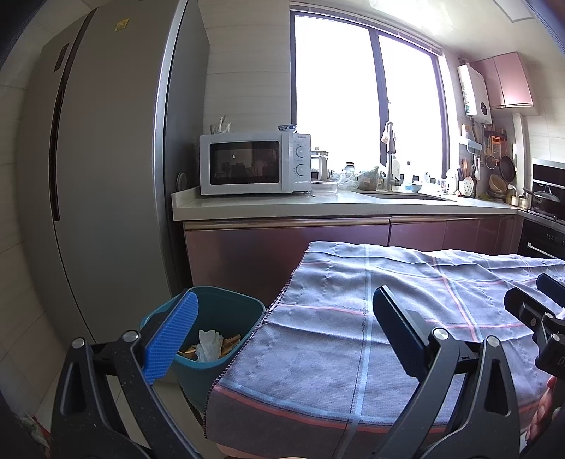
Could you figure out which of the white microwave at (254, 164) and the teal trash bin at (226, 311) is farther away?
the white microwave
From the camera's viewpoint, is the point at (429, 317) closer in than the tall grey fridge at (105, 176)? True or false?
true
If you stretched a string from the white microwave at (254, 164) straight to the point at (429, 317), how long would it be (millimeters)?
764 millimeters
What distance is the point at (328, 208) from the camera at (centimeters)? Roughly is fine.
69 centimeters
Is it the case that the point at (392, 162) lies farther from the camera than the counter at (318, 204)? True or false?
true
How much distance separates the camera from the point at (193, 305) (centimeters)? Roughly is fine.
10 centimeters
